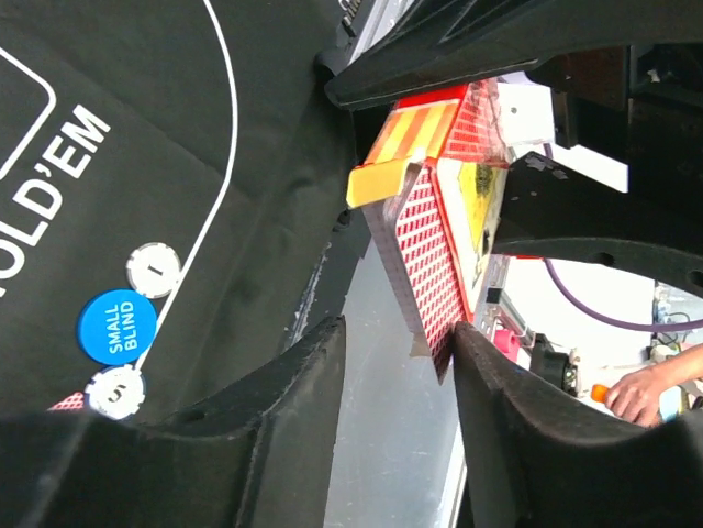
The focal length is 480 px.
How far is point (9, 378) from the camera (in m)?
0.266
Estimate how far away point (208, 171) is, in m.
0.374
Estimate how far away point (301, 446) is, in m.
0.084
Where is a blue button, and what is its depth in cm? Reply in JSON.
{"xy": [119, 314], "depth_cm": 31.4}
